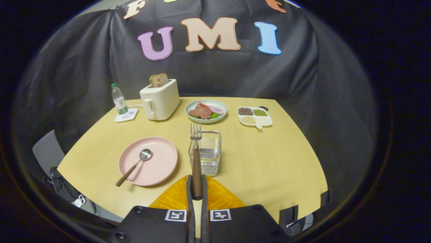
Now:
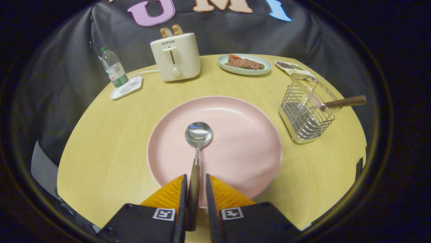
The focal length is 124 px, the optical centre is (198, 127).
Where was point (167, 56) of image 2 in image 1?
[148, 104]
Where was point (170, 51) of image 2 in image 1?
[149, 101]
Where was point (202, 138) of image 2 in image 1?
[145, 157]
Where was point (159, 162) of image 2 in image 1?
[123, 163]
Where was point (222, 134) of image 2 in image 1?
[156, 156]
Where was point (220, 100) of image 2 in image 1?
[162, 140]
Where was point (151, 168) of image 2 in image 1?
[119, 164]
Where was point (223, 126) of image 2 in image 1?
[158, 153]
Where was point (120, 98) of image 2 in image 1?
[120, 122]
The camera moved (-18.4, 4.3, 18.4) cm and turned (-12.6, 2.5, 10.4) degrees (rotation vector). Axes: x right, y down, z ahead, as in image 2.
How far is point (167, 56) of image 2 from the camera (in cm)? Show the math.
Same point in image 1: (148, 104)
Lens distortion: too large to triangulate
Depth: about 27.4 cm
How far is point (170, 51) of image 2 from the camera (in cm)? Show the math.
Same point in image 1: (149, 101)
Lens distortion: too large to triangulate
Depth: about 25.7 cm
